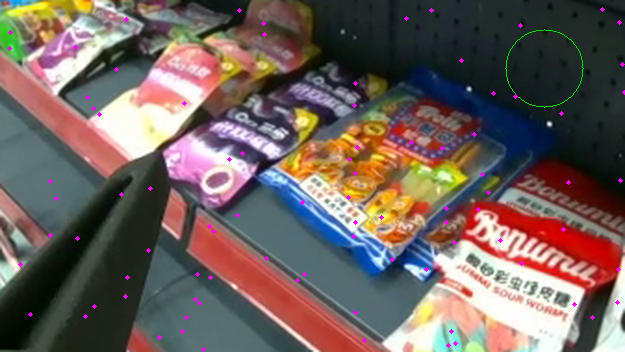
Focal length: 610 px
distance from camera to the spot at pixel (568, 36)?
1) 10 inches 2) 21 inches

2

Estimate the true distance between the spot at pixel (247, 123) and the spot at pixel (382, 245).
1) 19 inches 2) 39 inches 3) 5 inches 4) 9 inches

4

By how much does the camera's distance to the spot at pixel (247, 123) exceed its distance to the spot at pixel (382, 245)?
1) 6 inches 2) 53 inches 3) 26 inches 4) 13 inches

1

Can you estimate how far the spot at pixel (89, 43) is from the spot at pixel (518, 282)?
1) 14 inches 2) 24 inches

2

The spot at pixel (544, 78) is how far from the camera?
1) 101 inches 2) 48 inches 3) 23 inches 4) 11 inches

3

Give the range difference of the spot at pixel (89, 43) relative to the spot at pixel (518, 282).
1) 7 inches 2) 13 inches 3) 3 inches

2

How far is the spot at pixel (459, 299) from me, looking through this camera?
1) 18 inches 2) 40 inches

1

